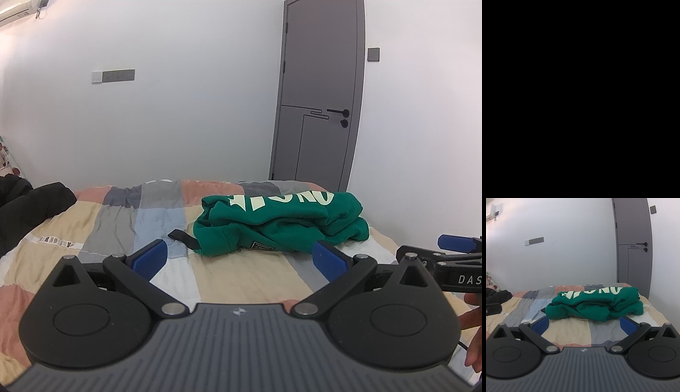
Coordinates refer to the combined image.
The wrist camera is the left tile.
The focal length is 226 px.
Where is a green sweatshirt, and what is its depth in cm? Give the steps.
Position in the image: (280, 223)
Endpoints: (276, 196), (279, 251)
Span in the image = √((279 - 276)² + (251 - 196)²) = 55 px
Real span ≈ 15.3 cm
Depth = focal length · real span / span in the image = 226 · 15.3 / 55 = 62.9 cm
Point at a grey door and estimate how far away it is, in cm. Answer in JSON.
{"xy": [316, 100], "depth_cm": 141.9}
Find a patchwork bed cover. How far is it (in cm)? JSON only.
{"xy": [241, 277], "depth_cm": 51.4}
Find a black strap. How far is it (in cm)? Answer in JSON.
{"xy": [182, 237], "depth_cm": 59.3}
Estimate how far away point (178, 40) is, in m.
1.375
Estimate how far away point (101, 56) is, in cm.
119.1
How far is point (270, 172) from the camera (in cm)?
208.1
